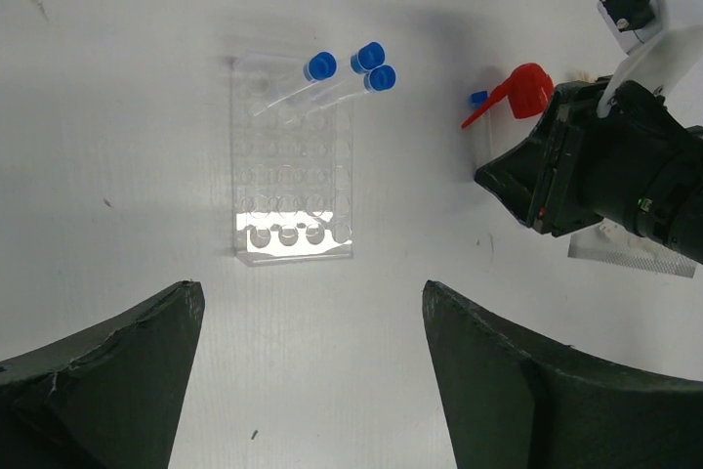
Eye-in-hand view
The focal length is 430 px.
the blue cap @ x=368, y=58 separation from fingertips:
14 cm
